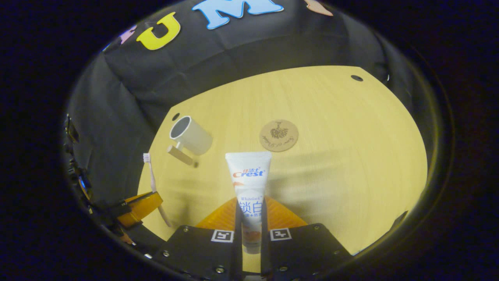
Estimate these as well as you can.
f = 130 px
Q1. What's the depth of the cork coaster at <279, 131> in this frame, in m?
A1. Approximately 0.299 metres.

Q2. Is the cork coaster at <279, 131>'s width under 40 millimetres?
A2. No

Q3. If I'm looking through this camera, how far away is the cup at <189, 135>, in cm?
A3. Depth: 27.1 centimetres.

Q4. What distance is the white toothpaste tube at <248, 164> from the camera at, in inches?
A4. The camera is 4.4 inches from the white toothpaste tube at <248, 164>.

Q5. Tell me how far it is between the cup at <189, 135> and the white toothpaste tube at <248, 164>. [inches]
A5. I'd say 8.6 inches.

